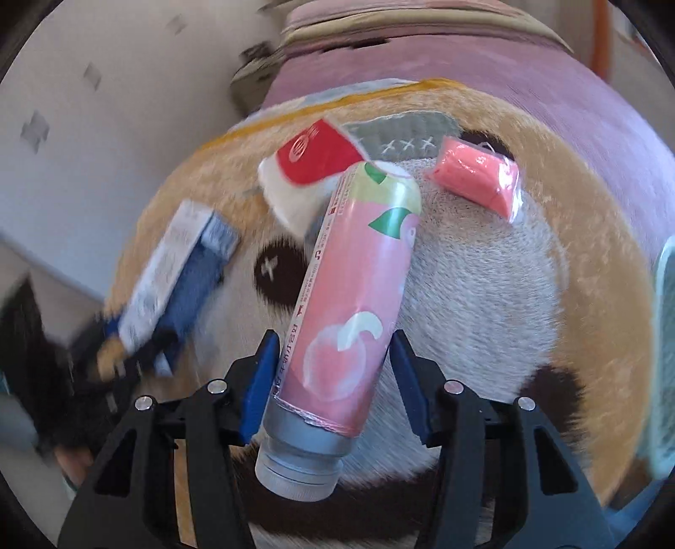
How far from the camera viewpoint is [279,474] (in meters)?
0.084

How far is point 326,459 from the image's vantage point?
9.1 cm

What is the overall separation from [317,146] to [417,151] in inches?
3.22

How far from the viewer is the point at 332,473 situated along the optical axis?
3.56 inches

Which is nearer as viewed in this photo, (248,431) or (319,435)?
(248,431)

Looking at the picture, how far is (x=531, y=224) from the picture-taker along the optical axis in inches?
5.36

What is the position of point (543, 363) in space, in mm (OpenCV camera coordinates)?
(116, 50, 106)

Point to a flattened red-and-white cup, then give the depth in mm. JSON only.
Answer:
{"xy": [312, 173], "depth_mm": 163}

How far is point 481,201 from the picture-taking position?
14.5cm

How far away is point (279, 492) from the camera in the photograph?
0.081m

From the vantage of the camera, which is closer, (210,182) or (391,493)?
(391,493)

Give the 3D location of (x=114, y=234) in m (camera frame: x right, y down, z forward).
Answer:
(-0.899, -0.163, 0.755)

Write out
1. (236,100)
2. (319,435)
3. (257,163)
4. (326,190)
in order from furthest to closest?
1. (236,100)
2. (257,163)
3. (326,190)
4. (319,435)

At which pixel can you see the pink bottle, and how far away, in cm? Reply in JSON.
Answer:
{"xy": [359, 296], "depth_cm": 10.4}

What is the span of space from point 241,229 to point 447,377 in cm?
18.6

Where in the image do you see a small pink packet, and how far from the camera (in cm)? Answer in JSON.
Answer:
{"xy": [477, 178], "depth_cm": 13.9}

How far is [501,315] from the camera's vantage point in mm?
125

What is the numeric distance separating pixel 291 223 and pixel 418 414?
0.432 feet

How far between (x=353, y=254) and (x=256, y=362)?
6.0 centimetres

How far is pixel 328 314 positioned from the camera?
0.343ft
